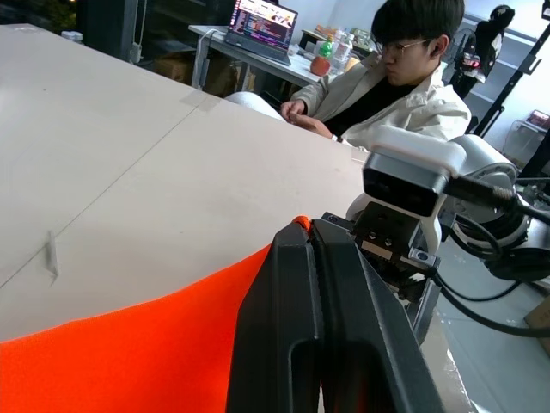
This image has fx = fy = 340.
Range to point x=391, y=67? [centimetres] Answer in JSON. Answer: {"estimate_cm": 94.7}
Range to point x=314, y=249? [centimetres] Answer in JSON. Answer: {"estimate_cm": 8.0}
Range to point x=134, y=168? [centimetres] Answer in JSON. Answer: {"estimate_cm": 40.5}
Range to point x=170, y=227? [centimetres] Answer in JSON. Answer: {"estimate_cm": 34.1}
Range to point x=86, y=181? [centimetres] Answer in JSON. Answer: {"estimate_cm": 35.7}
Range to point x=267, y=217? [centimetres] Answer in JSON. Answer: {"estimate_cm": 41.0}
